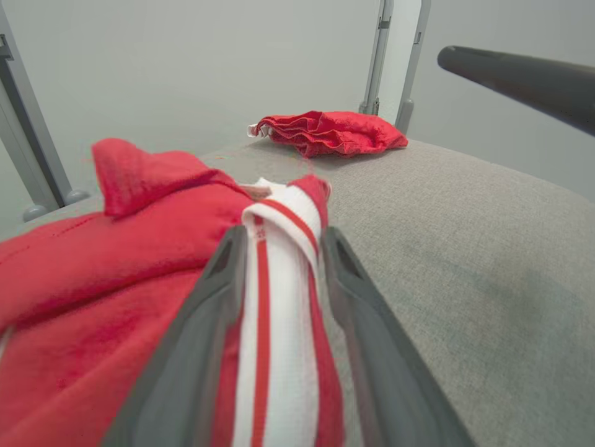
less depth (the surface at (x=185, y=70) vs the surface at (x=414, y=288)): the surface at (x=414, y=288)
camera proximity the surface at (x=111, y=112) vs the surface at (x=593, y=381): the surface at (x=593, y=381)
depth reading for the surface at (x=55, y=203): 0.525 meters
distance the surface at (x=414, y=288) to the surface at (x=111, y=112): 0.583 meters
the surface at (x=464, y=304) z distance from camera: 0.214 meters
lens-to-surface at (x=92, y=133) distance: 0.526 meters
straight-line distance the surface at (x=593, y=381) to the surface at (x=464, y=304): 0.082 meters
